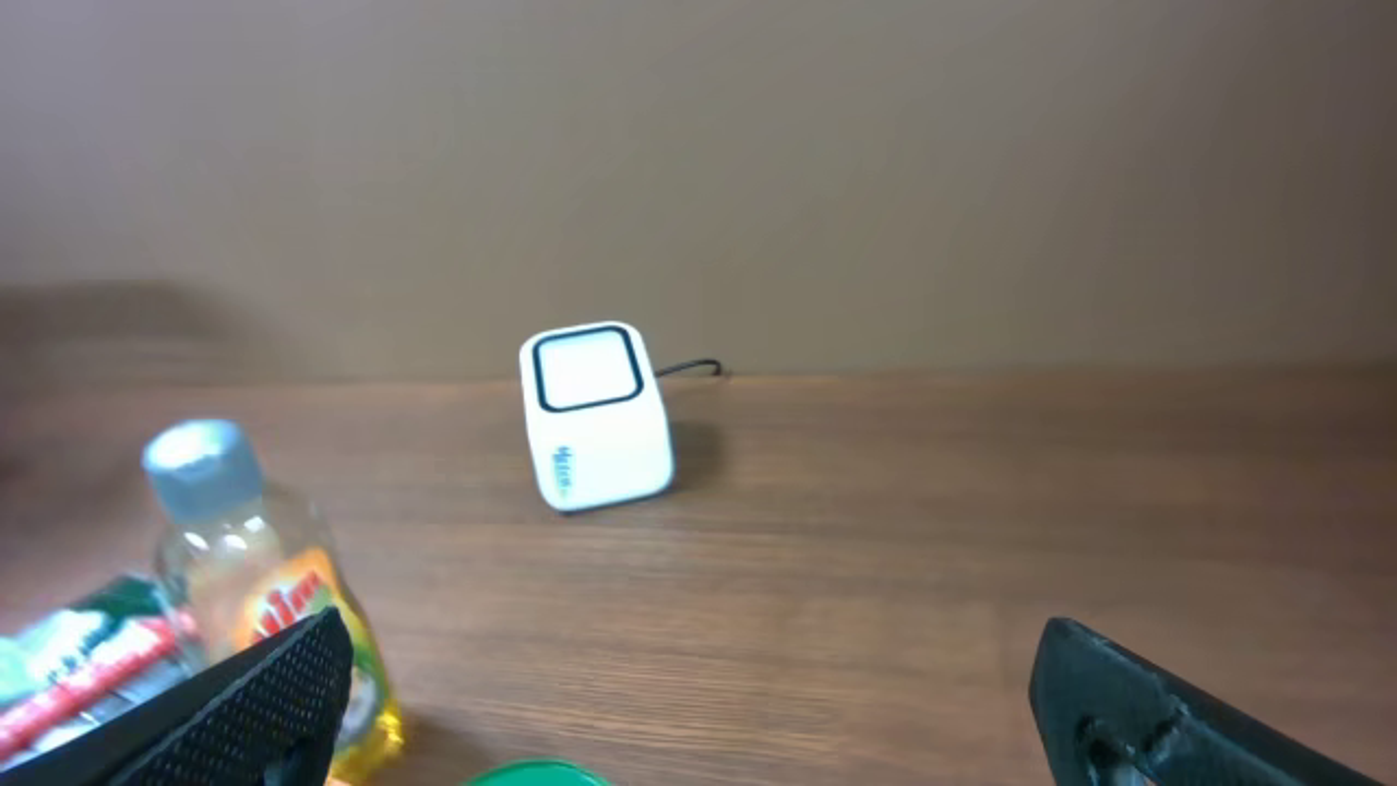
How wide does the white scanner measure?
9 centimeters
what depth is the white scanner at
48 centimeters
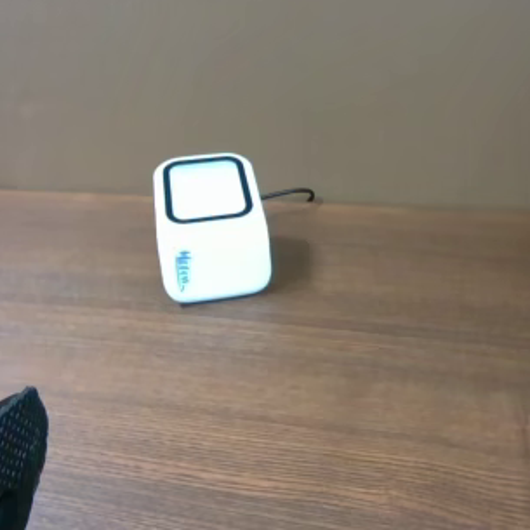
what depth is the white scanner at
46 centimeters
